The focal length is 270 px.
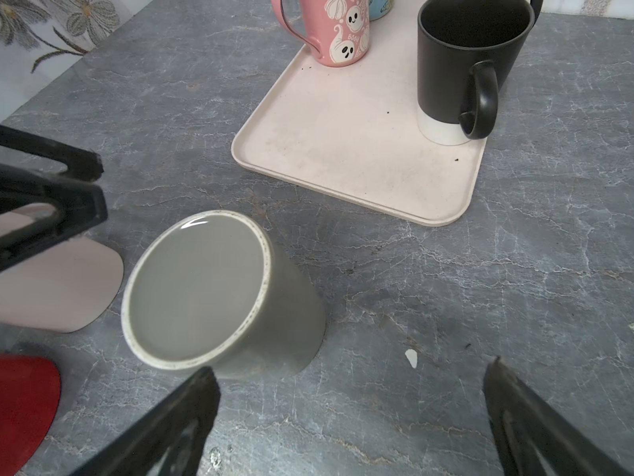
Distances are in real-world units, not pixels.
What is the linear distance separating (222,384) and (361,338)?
11.6 centimetres

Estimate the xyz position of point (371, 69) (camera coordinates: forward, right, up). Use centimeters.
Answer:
(35.0, 7.6, 21.3)

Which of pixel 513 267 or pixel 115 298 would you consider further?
pixel 115 298

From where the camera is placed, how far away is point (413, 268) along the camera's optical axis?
9.03 inches

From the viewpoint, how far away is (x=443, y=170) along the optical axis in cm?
25.9

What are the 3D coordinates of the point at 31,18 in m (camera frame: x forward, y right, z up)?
(0.506, -0.473, 0.346)

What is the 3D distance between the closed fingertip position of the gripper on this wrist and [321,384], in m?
0.129

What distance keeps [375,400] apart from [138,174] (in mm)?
360

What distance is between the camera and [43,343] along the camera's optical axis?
0.286m

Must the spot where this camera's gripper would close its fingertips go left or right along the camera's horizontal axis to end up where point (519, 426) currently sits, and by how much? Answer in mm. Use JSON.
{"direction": "right", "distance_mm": 50}

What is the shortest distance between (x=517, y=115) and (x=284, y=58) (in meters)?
0.329

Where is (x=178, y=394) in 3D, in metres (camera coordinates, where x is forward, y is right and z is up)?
(0.083, -0.038, -0.041)

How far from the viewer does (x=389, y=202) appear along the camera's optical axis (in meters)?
0.258

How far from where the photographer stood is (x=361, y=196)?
26.9 centimetres

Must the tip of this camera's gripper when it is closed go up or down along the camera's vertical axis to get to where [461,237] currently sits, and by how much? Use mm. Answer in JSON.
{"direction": "up", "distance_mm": 48}

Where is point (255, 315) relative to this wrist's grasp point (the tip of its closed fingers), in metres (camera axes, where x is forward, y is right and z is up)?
(0.029, -0.037, 0.015)

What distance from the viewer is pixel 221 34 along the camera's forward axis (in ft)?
1.560

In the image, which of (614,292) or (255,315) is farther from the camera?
(614,292)

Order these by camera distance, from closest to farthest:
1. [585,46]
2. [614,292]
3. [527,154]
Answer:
[614,292], [527,154], [585,46]

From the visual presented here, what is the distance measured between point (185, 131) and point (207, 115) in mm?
35

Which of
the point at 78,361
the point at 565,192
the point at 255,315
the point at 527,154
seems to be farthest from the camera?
the point at 78,361

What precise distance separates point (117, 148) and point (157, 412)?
0.416m

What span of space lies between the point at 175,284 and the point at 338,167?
0.631ft

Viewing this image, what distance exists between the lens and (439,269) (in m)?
0.224

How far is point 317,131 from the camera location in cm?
32.1

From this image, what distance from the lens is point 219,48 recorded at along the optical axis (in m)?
0.456

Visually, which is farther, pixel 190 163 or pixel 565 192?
pixel 190 163
